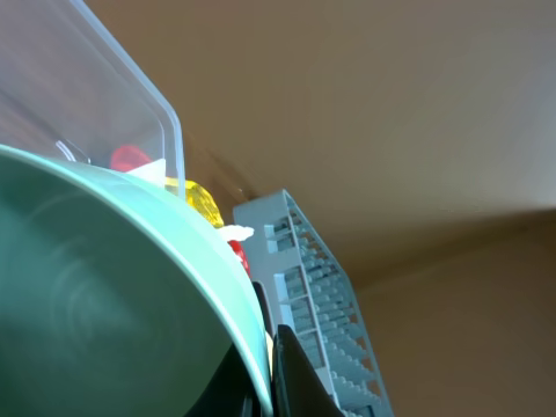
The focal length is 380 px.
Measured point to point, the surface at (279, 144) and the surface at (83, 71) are 17 inches apart.
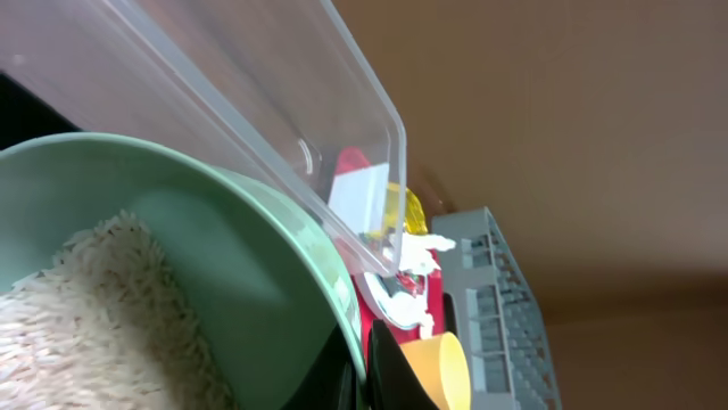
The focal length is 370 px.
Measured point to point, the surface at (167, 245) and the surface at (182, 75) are 3 inches apart.
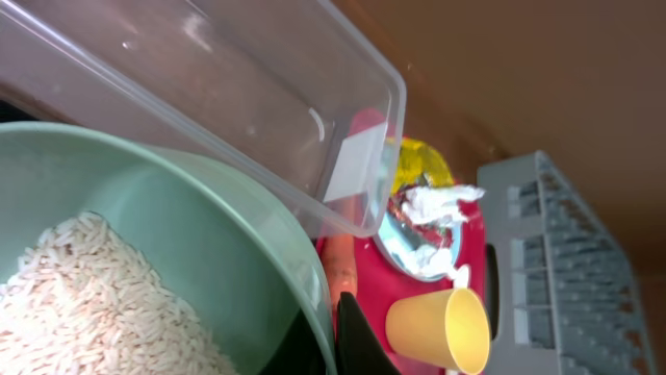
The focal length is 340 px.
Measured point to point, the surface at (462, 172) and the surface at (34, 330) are 23 inches apart.
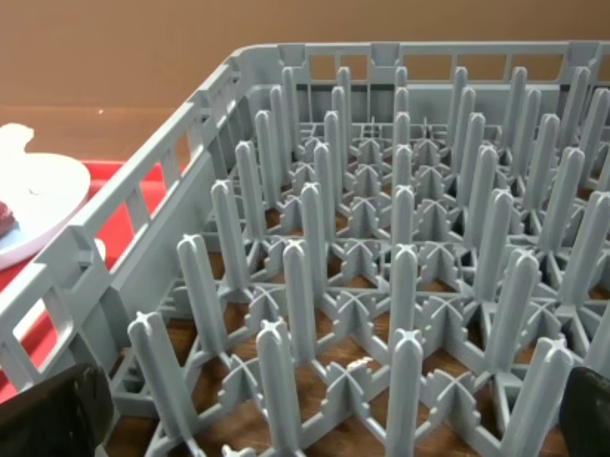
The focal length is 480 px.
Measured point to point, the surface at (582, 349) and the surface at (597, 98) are 8 inches apart.
